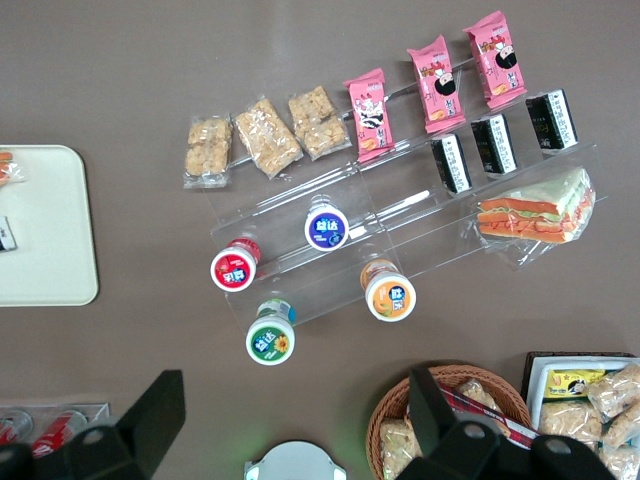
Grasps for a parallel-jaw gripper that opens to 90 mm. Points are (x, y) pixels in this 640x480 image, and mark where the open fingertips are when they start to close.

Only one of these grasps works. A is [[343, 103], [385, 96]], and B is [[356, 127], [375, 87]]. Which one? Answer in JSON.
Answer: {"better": "A", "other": "too_narrow"}

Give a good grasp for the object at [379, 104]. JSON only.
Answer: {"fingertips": [[345, 122], [389, 112]]}

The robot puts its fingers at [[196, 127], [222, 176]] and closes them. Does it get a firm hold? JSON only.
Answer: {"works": false, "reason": "too_narrow"}

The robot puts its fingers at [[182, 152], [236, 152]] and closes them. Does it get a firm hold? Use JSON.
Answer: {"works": true}

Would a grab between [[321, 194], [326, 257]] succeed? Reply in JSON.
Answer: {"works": true}

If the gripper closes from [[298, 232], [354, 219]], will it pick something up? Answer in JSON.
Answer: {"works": true}

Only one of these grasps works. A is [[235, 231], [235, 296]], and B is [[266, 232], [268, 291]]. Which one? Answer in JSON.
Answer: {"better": "A", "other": "slips"}

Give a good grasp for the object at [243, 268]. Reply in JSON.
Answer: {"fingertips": [[213, 247], [260, 281]]}

